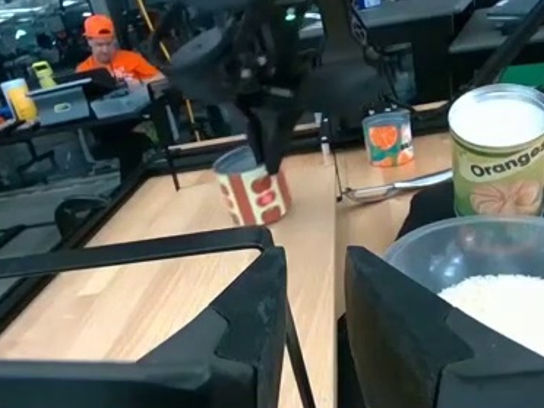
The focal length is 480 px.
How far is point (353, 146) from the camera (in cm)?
74.8
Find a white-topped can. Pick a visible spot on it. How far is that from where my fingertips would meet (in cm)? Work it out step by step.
Where the fingertips would meet: pixel (312, 264), depth: about 11.0 cm
White-topped can: pixel (503, 113), depth: about 33.0 cm
Ahead = object depth - fingertip depth = 33.0 - 11.0 = 22.0 cm
Right of the fingertips: about 15.5 cm
Down from the fingertips: about -6.7 cm
Total distance = sqrt(ahead^2 + right^2 + down^2) = sqrt(22.0^2 + 15.5^2 + (-6.7)^2) = 27.7 cm
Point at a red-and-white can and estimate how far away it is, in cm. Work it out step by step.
Pixel: (256, 193)
Opposite edges: (222, 196), (283, 175)
Span in pixels = sqrt((283 - 222)^2 + (196 - 175)^2) = 65 px
Real span: about 6.3 cm
Distance from the camera = focal length * real span / span in pixels = 480 * 6.3 / 65 = 46.5 cm
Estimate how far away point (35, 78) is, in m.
2.470
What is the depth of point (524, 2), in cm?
111.8
